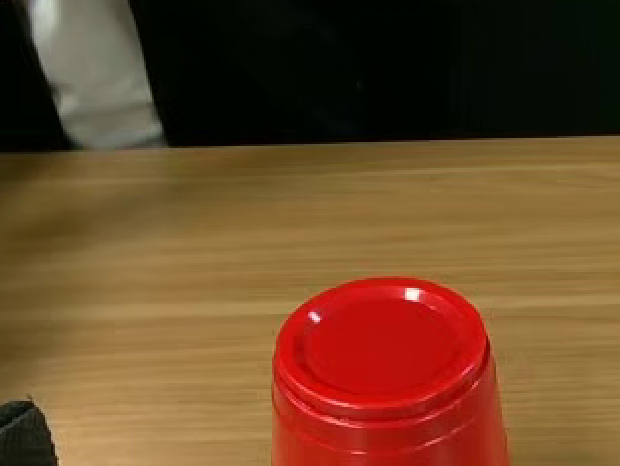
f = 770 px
Estimate the distance between the camera and the point at (x=275, y=220). Give it in cm.
54.0 cm

farther from camera: the point at (x=105, y=425) than the point at (x=198, y=224)?
no

Nearer to camera: the point at (x=524, y=443), or the point at (x=453, y=461)?
the point at (x=453, y=461)

How much farther from the camera is the point at (x=615, y=24) than the point at (x=366, y=305)? Give it in cm.
49.4 cm

